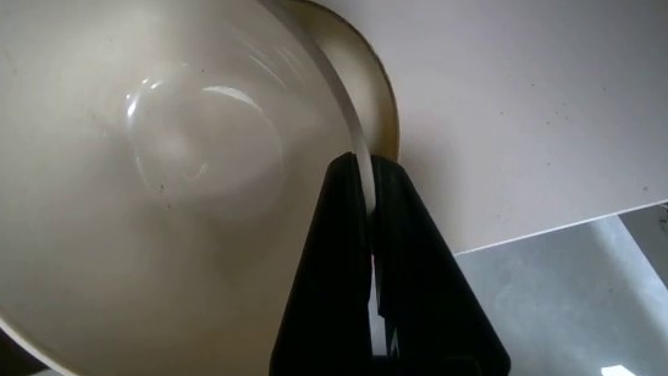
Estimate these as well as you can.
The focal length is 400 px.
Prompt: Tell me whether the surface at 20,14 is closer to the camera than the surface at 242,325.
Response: Yep

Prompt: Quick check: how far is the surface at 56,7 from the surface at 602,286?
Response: 601 mm

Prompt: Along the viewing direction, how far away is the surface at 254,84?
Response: 176 mm

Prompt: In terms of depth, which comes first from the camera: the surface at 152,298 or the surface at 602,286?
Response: The surface at 152,298

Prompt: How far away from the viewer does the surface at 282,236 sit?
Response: 189 mm

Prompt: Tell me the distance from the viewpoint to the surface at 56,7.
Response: 145 mm

